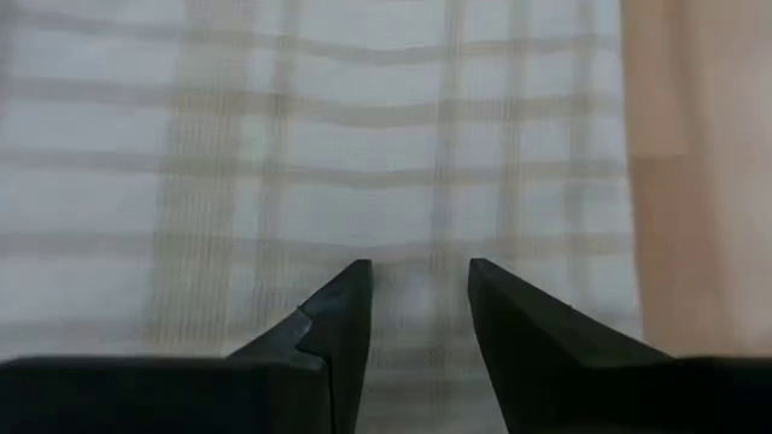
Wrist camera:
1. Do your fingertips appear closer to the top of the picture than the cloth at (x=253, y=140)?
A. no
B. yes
A. no
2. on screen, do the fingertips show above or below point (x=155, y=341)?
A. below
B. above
B. above
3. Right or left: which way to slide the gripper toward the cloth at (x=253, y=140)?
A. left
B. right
A. left
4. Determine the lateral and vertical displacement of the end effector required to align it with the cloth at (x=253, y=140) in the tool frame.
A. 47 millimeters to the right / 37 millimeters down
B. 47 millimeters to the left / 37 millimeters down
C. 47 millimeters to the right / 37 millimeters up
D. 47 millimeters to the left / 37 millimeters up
D. 47 millimeters to the left / 37 millimeters up
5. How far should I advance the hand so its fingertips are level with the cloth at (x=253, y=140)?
15 millimeters
